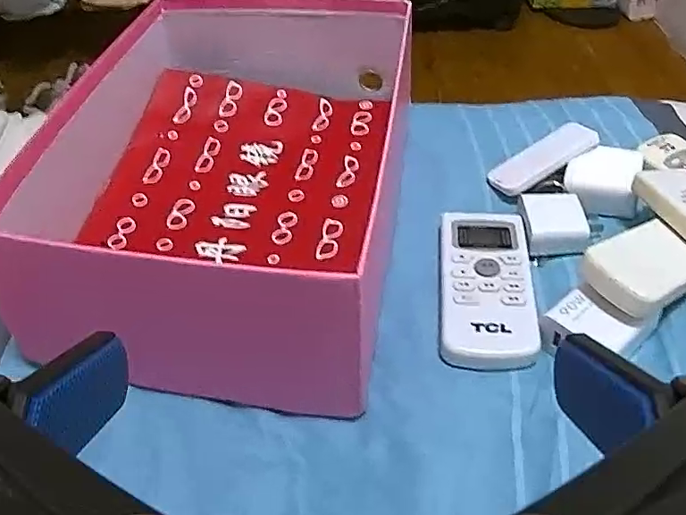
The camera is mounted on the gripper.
**Question:** what depth is the white remote at 487,291 at
**Answer:** Its depth is about 37.6 centimetres.

**Question:** How wide do my fingers need to spread to hold the white remote at 487,291?
**Answer:** Best guess: 5.4 centimetres.

**Question:** What distance separates the white remote at 487,291 from the cream TCL remote at 685,202?
**Answer:** It's about 14.2 centimetres.

